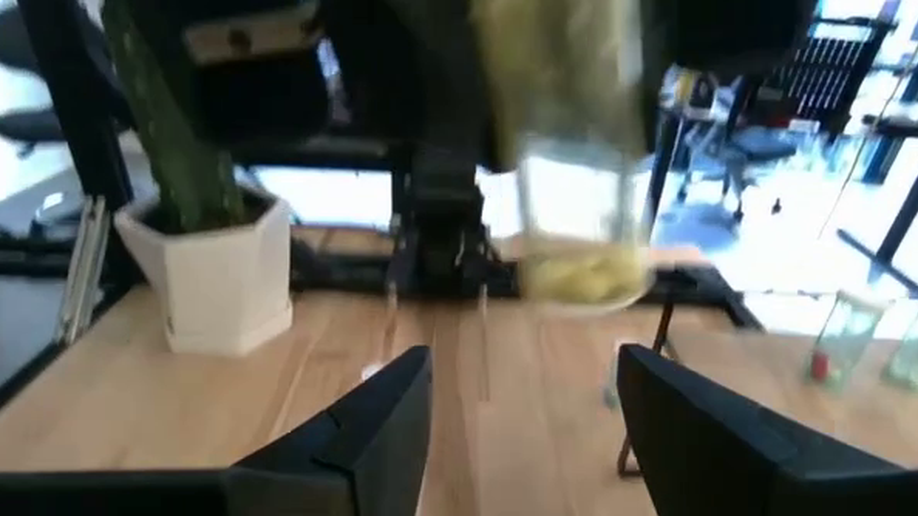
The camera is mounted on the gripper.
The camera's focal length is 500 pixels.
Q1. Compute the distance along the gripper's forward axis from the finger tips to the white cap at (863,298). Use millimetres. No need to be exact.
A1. 160 mm.

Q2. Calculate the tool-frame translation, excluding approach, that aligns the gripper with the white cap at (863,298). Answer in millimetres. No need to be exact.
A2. Right 199 mm; down 52 mm.

